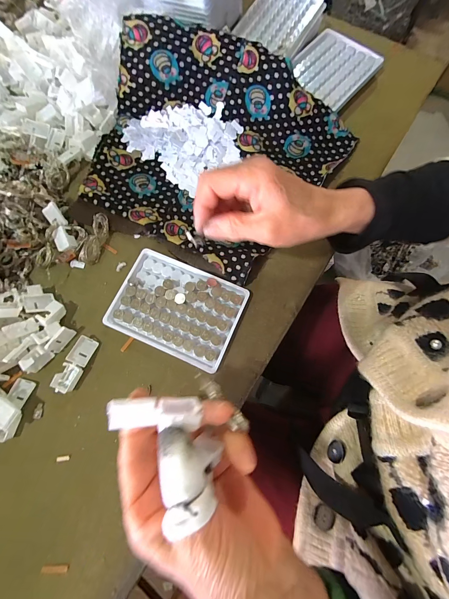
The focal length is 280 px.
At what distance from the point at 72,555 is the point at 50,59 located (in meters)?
0.558

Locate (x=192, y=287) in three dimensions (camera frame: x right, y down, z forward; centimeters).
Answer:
(-3.4, -1.2, 29.5)

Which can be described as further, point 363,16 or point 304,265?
point 363,16

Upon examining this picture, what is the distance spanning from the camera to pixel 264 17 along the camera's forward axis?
1.244ft

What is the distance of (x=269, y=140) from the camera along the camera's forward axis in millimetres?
346

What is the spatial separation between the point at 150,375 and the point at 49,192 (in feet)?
0.807

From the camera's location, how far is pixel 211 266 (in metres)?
0.300

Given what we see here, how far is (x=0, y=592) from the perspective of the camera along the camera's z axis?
232 millimetres

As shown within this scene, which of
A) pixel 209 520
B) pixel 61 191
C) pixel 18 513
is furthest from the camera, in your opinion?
pixel 61 191

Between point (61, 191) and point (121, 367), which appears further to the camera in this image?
point (61, 191)

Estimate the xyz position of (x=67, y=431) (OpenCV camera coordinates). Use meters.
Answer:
(-0.151, 0.127, 0.266)

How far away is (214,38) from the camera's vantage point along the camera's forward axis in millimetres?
318

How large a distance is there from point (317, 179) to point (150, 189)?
20.1 cm

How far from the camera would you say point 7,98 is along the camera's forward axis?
14.75 inches

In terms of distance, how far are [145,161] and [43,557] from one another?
0.414 metres

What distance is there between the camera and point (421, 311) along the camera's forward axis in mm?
246

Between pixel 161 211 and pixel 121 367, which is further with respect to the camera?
pixel 161 211

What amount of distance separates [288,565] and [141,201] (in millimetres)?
351

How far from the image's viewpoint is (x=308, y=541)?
0.907ft

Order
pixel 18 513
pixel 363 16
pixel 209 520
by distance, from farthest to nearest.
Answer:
pixel 363 16
pixel 18 513
pixel 209 520

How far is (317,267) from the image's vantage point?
31.0 cm

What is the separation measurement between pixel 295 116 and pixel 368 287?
0.812ft

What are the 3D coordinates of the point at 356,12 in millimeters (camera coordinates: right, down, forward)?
(511, -1109, 1068)
